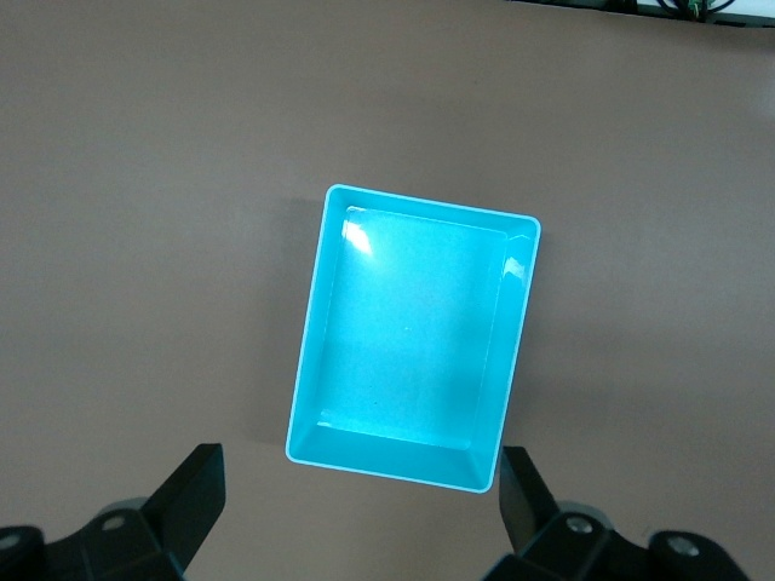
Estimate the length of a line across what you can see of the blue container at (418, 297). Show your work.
Real size: about 24.7 cm
Edge pixels: (306, 321), (515, 356)
Size in the image = sqrt((515 - 306)^2 + (356 - 321)^2) = 212 px
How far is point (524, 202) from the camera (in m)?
0.619
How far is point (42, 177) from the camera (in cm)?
61.6
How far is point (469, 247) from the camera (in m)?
0.623
